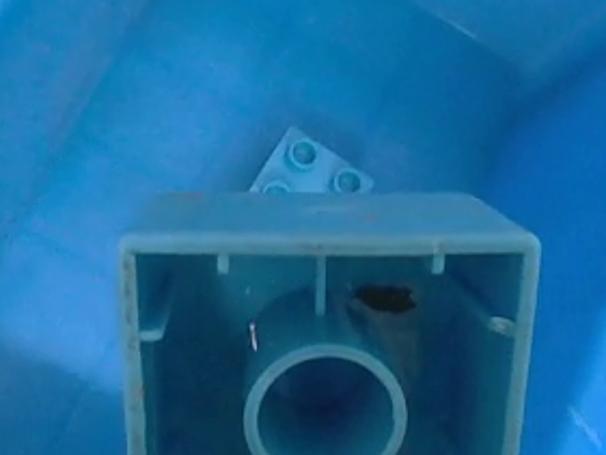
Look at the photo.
[INFO] depth of the spot at pixel (516, 376): 6.6 cm
[INFO] depth of the spot at pixel (124, 158): 26.2 cm
[INFO] depth of the spot at pixel (287, 240): 6.5 cm
[INFO] depth of the spot at pixel (214, 387): 7.9 cm
[INFO] depth of the spot at pixel (203, 50): 27.7 cm
[INFO] depth of the spot at pixel (210, 415): 8.0 cm
[INFO] range the spot at pixel (516, 376) to the spot at pixel (210, 415): 3.0 cm
[INFO] the spot at pixel (203, 50)–the spot at pixel (214, 387) distance: 21.2 cm
